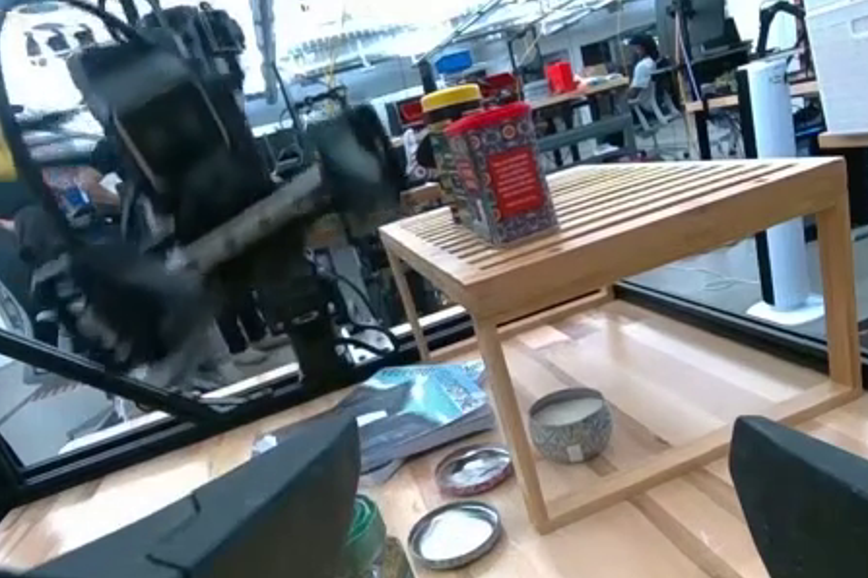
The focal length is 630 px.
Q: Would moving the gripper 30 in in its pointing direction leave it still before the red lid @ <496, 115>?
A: no
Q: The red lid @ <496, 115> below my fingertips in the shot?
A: no
